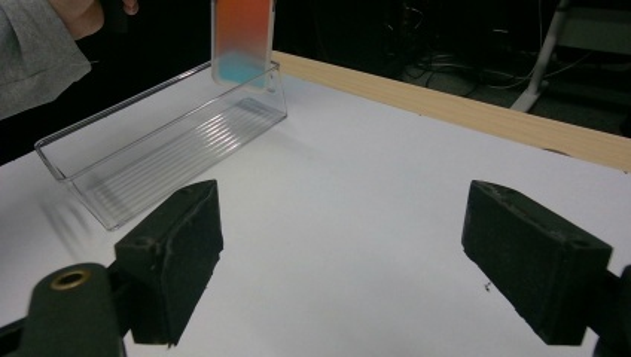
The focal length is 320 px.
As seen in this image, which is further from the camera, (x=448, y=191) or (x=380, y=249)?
(x=448, y=191)

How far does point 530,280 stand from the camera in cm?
7.2

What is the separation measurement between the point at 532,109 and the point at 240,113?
1.49 metres

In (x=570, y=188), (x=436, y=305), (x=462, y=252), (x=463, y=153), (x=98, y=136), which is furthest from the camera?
(x=98, y=136)

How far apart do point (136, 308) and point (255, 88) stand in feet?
1.20

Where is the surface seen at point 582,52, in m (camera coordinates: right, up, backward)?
(1.275, 0.596, -1.528)

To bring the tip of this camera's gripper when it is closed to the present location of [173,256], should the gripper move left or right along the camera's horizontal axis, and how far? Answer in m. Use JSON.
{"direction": "left", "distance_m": 0.038}

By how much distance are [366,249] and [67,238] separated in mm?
294

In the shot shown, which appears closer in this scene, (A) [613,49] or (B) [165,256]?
(B) [165,256]

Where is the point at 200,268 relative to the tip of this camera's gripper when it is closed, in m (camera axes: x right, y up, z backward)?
(-0.038, -0.016, 0.031)

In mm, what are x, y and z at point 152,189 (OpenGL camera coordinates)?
(-180, -13, -357)

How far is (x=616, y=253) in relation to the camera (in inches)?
9.27

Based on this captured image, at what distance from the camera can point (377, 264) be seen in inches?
10.07

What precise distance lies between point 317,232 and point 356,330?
0.09 m

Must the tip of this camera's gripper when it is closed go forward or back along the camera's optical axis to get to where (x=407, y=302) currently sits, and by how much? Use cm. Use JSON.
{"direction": "forward", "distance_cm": 11.8}

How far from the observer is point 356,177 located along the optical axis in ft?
1.09

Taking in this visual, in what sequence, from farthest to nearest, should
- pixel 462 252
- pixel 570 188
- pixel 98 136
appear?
1. pixel 98 136
2. pixel 570 188
3. pixel 462 252

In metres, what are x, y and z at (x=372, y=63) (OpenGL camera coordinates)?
(0.296, 0.587, -1.653)

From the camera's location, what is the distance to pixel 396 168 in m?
0.33

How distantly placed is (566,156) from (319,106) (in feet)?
0.93

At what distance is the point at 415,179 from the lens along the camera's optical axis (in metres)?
0.32

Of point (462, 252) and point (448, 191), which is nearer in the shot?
point (462, 252)

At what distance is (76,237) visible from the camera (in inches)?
12.59

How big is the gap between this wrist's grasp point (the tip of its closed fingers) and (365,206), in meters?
0.20

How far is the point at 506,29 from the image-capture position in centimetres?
155.4

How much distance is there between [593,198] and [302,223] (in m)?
0.25

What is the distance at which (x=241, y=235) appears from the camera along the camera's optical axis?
0.967 ft
